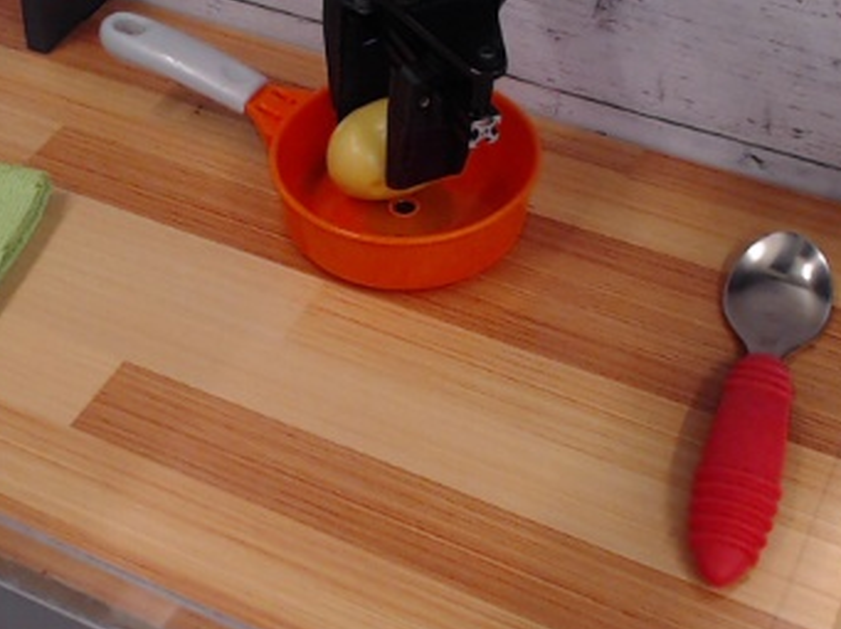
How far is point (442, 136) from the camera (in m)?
0.476
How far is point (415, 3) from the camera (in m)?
0.448
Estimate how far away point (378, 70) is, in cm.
50.8
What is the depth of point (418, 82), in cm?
44.6
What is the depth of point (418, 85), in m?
0.446
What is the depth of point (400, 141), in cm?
46.9
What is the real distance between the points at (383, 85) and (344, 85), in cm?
1.6
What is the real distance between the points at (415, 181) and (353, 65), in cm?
5.1
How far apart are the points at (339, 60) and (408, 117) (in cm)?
5.1
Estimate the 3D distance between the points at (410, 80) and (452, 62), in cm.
1.3
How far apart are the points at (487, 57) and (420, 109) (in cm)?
3.0
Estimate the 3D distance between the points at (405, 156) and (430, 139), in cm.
1.1
